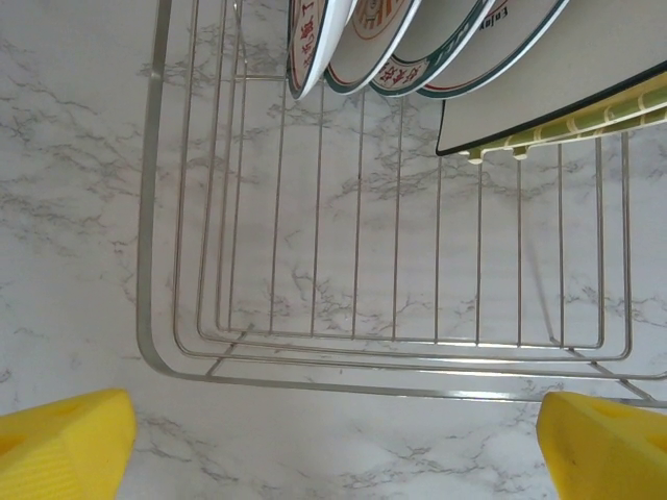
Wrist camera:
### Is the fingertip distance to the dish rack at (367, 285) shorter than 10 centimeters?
no

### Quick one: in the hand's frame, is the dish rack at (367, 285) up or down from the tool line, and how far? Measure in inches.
down: 3.4

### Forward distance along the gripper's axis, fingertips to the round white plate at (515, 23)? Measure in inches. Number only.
7.4

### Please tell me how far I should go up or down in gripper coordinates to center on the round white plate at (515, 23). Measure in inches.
up: 3.7

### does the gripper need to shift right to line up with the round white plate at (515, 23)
yes

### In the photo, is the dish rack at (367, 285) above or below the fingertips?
above

